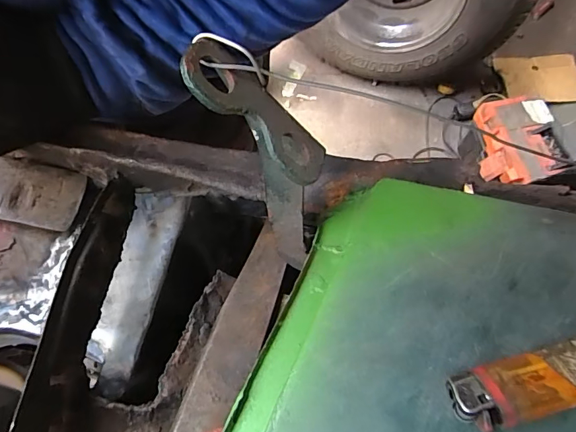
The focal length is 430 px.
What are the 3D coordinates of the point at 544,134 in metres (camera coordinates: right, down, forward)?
(0.697, -0.219, 1.269)

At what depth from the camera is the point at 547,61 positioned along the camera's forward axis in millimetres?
1607

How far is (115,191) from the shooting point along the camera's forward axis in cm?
30.5

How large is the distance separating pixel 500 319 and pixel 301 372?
94mm

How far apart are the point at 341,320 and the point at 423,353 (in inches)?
1.51

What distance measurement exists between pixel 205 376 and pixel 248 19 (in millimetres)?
258

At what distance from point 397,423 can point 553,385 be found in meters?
0.064

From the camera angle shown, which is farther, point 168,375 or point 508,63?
point 508,63

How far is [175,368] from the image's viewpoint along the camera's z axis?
0.311 meters

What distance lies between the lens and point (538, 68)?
1586 mm

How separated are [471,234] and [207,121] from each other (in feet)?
1.291

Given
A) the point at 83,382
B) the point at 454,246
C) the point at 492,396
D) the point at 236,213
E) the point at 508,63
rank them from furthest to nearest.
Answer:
the point at 508,63 → the point at 236,213 → the point at 83,382 → the point at 454,246 → the point at 492,396

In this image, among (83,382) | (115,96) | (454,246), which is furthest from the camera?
(115,96)

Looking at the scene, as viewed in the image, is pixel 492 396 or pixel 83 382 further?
pixel 83 382

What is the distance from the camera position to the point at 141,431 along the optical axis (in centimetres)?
28.7

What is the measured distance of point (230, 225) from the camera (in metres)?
0.444

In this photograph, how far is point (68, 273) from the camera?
0.261 meters

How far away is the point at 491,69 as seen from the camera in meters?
1.588

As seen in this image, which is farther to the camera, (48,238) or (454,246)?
(48,238)

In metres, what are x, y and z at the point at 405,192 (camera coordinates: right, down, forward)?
(0.064, -0.012, 0.246)

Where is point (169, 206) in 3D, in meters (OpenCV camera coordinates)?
(-0.100, -0.008, 0.351)

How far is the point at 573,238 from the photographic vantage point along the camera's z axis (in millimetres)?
229

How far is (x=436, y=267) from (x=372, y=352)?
0.055 m
